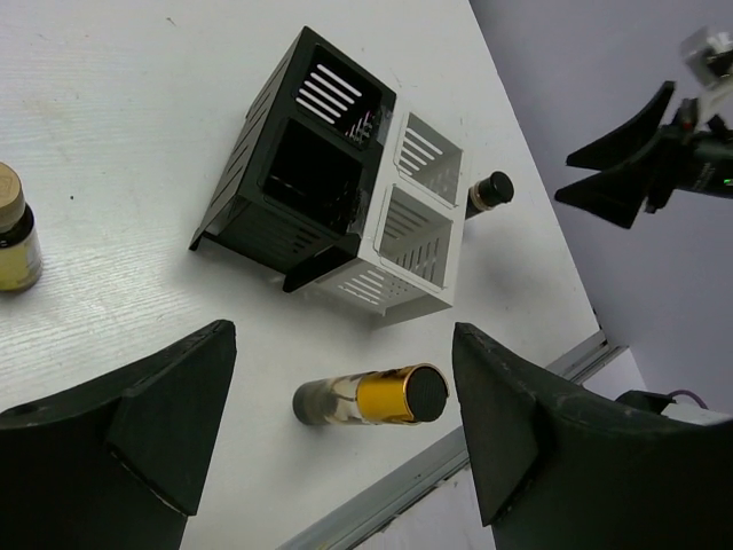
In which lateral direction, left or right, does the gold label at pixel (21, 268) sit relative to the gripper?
left
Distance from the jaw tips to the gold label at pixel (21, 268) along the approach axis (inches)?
4.4
